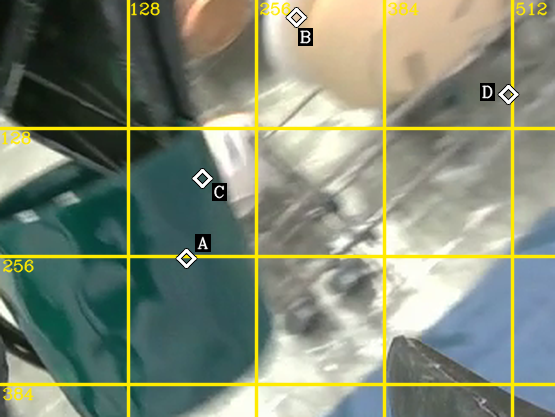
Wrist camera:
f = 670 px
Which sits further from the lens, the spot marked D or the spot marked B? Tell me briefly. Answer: I'd go with the spot marked D.
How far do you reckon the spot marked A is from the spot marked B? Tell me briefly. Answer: About 26 centimetres, straight-line.
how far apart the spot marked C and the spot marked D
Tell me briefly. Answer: Around 42 centimetres, point to point.
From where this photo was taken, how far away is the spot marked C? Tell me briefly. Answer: Looks like 21 centimetres.
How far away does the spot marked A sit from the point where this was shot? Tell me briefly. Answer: Estimated at 21 centimetres.
